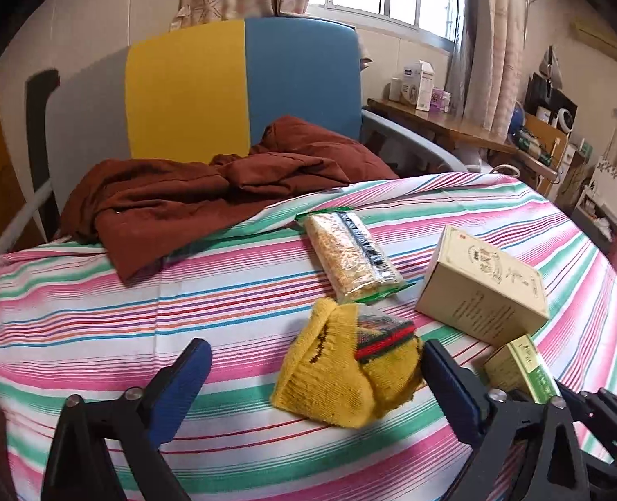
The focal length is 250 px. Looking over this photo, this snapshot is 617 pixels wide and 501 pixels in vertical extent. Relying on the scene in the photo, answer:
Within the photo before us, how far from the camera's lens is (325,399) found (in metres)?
0.093

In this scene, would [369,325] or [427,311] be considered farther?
[427,311]

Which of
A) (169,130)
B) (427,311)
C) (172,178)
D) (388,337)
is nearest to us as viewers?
(388,337)

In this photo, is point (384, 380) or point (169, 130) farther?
point (169, 130)

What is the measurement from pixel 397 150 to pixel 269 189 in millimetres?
1067

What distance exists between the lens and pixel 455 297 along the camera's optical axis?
144 millimetres

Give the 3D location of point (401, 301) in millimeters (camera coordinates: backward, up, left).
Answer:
(-174, -37, -69)

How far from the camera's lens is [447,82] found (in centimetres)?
101.6

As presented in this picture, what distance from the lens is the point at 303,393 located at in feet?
0.317

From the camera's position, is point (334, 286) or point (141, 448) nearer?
point (141, 448)

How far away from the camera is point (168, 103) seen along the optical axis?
552mm

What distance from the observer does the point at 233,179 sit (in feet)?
0.731

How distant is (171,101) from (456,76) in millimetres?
1372

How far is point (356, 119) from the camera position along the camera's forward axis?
75.4 centimetres

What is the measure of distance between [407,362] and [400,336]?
12mm

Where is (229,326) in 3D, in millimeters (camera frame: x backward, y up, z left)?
(-150, -48, 51)

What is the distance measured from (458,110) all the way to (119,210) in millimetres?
1535

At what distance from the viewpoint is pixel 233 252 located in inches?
7.95

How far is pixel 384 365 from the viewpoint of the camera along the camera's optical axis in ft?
0.301

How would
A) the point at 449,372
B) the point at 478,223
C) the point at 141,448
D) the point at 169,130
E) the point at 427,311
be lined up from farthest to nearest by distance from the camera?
the point at 169,130 → the point at 478,223 → the point at 427,311 → the point at 449,372 → the point at 141,448

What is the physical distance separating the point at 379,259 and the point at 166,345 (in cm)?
15.8

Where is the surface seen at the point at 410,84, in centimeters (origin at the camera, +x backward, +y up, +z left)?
(-84.8, 73.2, -43.5)

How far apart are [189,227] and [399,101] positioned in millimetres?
1160
